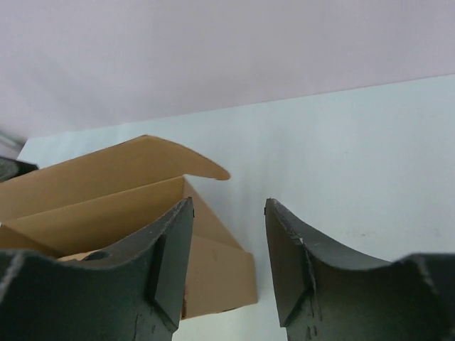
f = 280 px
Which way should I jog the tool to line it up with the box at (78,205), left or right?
left

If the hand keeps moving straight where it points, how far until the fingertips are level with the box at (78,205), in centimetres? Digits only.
7

